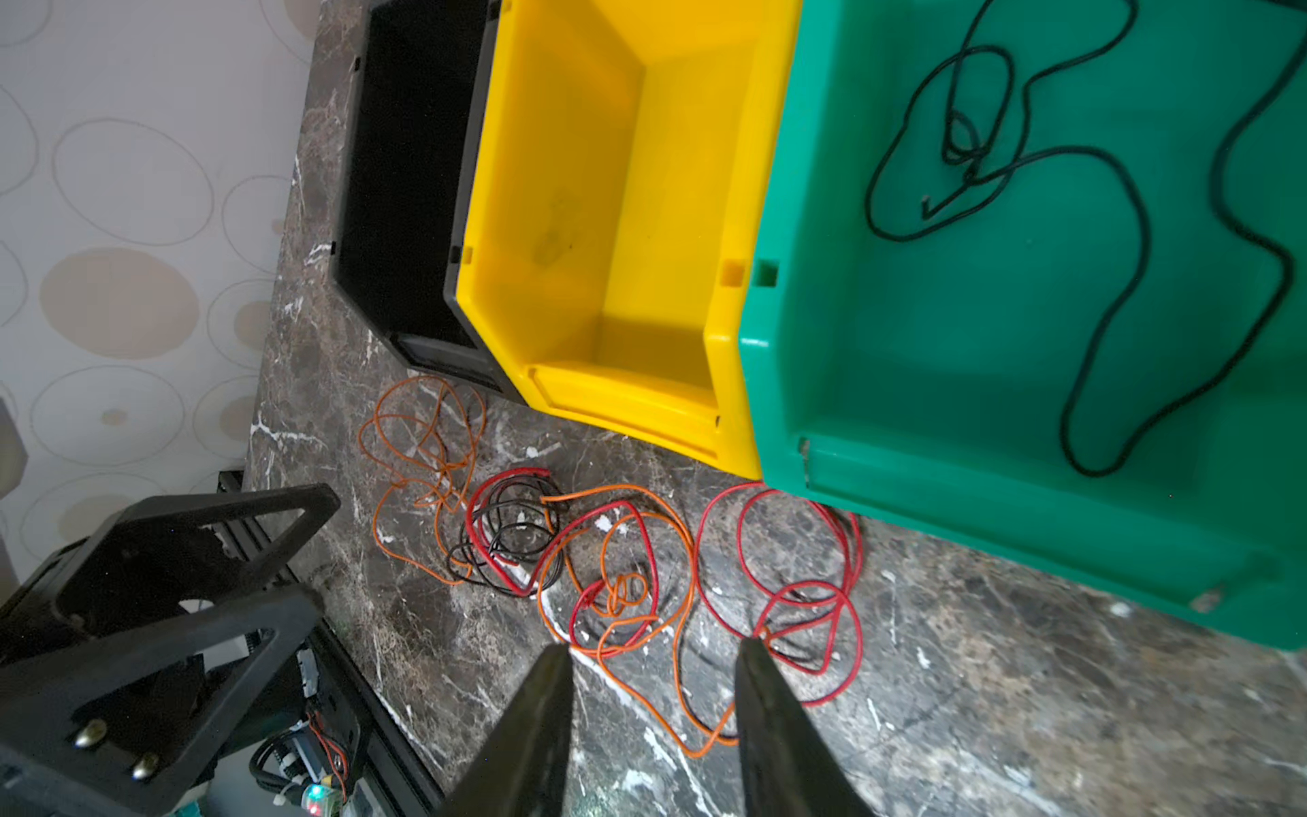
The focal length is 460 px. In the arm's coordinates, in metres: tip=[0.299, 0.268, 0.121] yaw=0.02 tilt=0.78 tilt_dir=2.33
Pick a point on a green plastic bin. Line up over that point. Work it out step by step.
Green plastic bin: pixel (914, 350)
Going straight down, the gripper lands at: (798, 556)
Offset right in the picture: about 0.043 m
Offset up in the picture: about 0.073 m
Picture right, in the arm's axes = (cos(yaw), sin(yaw)) = (cos(0.02), sin(0.02)) = (1.000, 0.020)
Picture up, in the arm's axes = (-sin(yaw), cos(yaw)) = (-0.020, 1.000)
Move = offset right * picture right + offset up * picture up = 0.043 * (1.000, 0.020) + 0.073 * (-0.020, 1.000) = (0.042, 0.074) m
New position = tip + move = (0.299, 0.268) + (0.042, 0.074) = (0.341, 0.342) m
Distance to move = sqrt(0.042^2 + 0.074^2) = 0.085 m
Lined up before moving (within 0.02 m)? 0.085 >= 0.02, so no
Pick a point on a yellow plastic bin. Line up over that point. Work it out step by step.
Yellow plastic bin: pixel (637, 92)
Going straight down, the gripper lands at: (798, 556)
Offset right in the picture: about -0.070 m
Offset up in the picture: about 0.206 m
Picture right, in the arm's axes = (cos(yaw), sin(yaw)) = (cos(0.02), sin(0.02)) = (1.000, 0.020)
Picture up, in the arm's axes = (-sin(yaw), cos(yaw)) = (-0.020, 1.000)
Move = offset right * picture right + offset up * picture up = -0.070 * (1.000, 0.020) + 0.206 * (-0.020, 1.000) = (-0.074, 0.205) m
New position = tip + move = (0.299, 0.268) + (-0.074, 0.205) = (0.225, 0.473) m
Distance to move = sqrt((-0.074)^2 + 0.205^2) = 0.218 m
Lined up before moving (within 0.02 m)? 0.218 >= 0.02, so no
